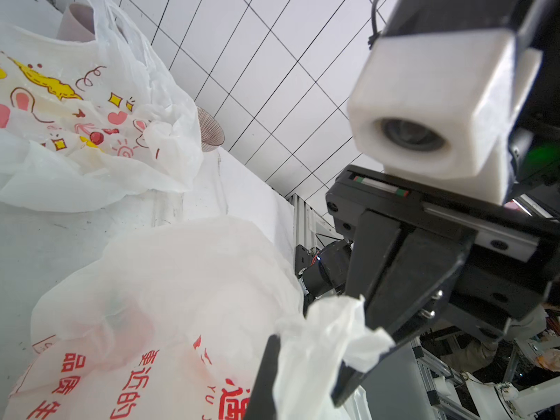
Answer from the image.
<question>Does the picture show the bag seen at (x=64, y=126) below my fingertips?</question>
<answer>No</answer>
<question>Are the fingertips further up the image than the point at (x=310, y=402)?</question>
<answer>Yes</answer>
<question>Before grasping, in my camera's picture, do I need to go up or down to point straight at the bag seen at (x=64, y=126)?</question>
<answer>Up</answer>
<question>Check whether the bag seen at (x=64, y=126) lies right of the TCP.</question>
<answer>No</answer>
